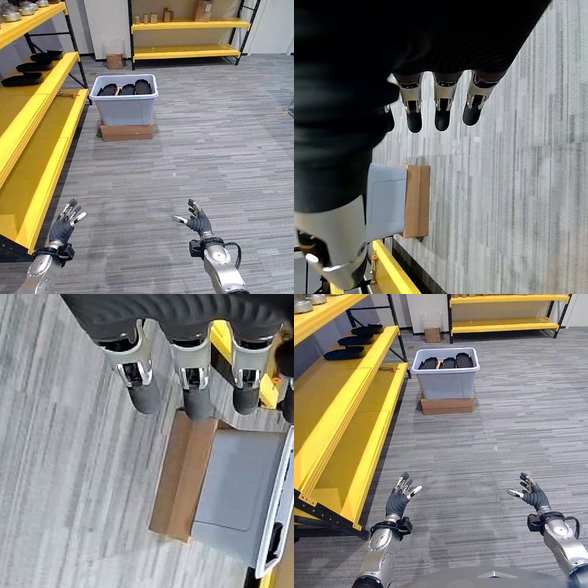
[request] Give the depth of point x=125, y=448 relative to the camera.
[reply] 0.892 m
[request] Give the depth of point x=50, y=294 relative to the camera.
[reply] 0.680 m
[request] Give the depth of point x=204, y=404 relative to the camera.
[reply] 0.187 m
